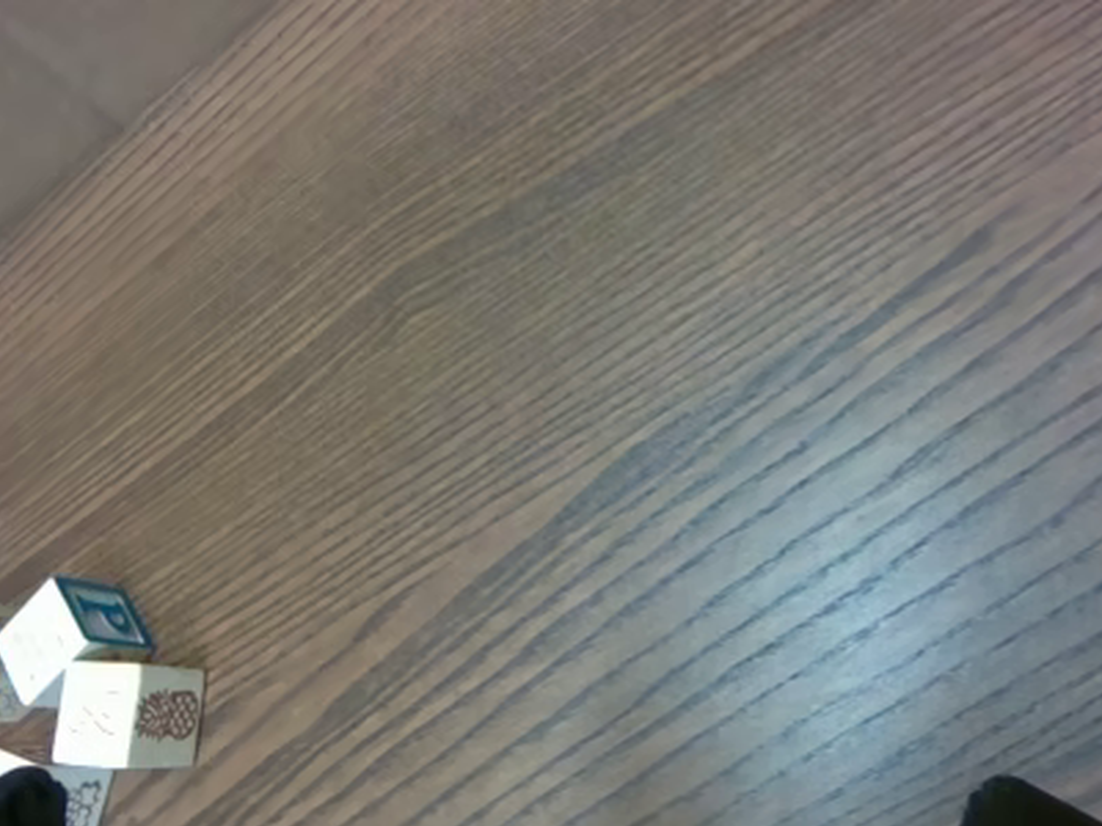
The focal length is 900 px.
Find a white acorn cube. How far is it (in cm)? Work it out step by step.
Pixel: (136, 703)
Opposite edges: (62, 710), (199, 724)
Apparent size = sqrt((199 - 62)^2 + (724 - 710)^2) = 138 px
Physical size ≈ 4.0 cm
Depth = focal length * physical size / apparent size = 900 * 4.0 / 138 = 26.1 cm
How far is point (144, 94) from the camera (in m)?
0.374
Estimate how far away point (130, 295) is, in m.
0.354
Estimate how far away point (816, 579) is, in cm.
22.7
